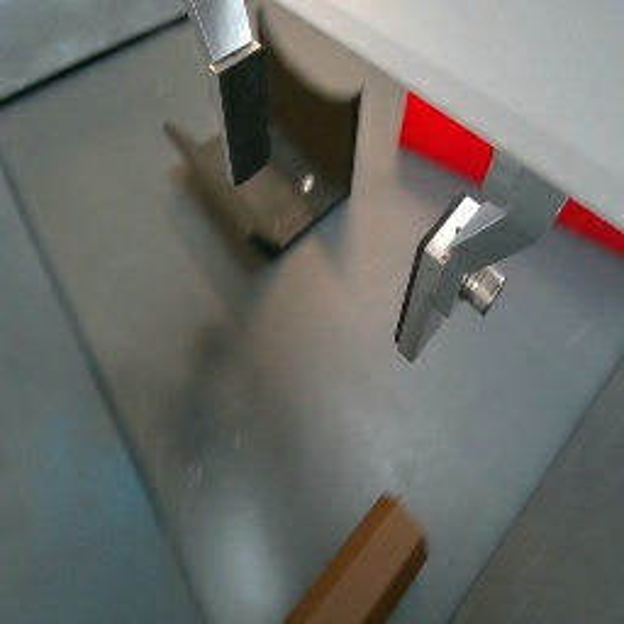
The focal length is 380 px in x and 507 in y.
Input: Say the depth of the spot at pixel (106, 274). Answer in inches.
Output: Approximately 11.5 inches.
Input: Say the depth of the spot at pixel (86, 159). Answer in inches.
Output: Approximately 13.6 inches.
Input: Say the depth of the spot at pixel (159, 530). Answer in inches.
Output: Approximately 8.1 inches.
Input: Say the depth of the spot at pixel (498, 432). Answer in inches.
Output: Approximately 9.5 inches.
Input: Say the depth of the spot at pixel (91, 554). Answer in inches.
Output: Approximately 7.0 inches.
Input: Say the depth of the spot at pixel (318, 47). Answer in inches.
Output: Approximately 16.8 inches.
